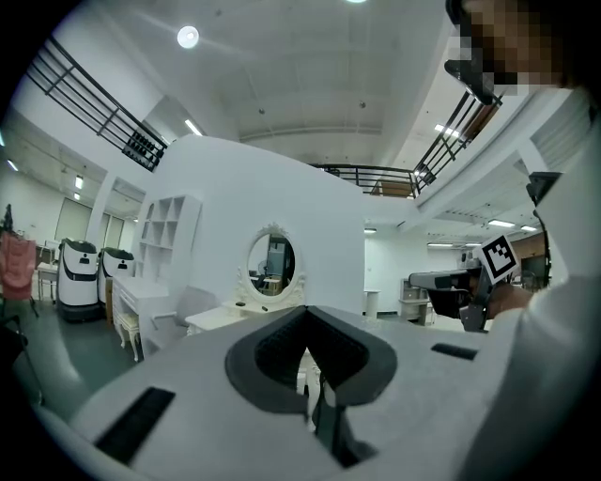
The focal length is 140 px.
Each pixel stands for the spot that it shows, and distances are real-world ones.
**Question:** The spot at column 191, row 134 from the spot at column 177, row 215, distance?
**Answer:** The vector from the spot at column 191, row 134 to the spot at column 177, row 215 has a length of 2.278 metres.

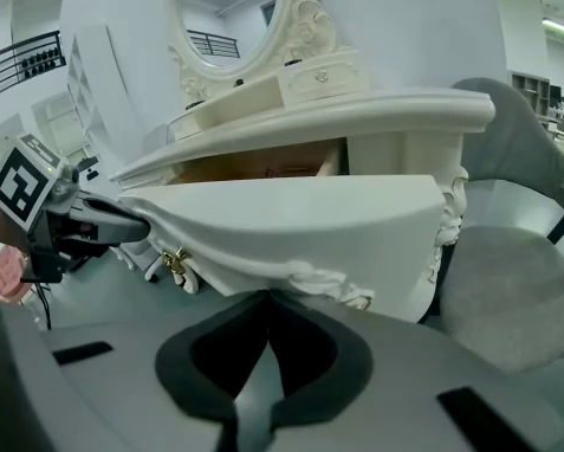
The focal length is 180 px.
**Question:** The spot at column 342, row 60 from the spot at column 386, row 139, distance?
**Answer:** The vector from the spot at column 342, row 60 to the spot at column 386, row 139 has a length of 0.218 metres.

